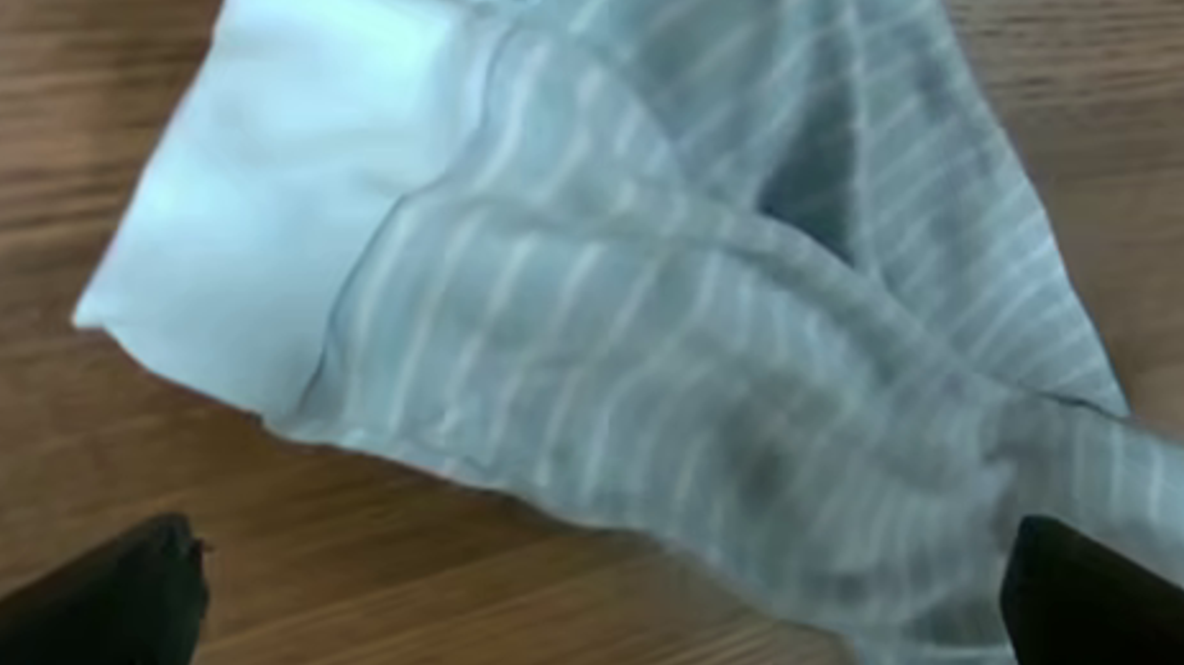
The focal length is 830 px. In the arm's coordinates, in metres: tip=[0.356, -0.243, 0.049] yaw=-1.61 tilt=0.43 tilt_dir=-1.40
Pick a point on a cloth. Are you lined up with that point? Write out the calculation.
Cloth: pixel (589, 234)
Spot straight below the gripper: (471, 351)
Offset right in the image: about 0.021 m
Offset up in the image: about 0.019 m
Image right, in the arm's axes = (cos(yaw), sin(yaw)) = (cos(-1.61), sin(-1.61)) = (-0.039, -0.999)
Image up, in the arm's axes = (-sin(yaw), cos(yaw)) = (0.999, -0.039)
Move = offset right * image right + offset up * image up = 0.021 * (-0.039, -0.999) + 0.019 * (0.999, -0.039) = (0.018, -0.022) m
Goal = tip + move = (0.356, -0.243) + (0.018, -0.022) = (0.374, -0.265) m
Distance to move = sqrt(0.018^2 + (-0.022)^2) = 0.028 m
Lined up (within 0.02 m)? 0.028 >= 0.02, so no
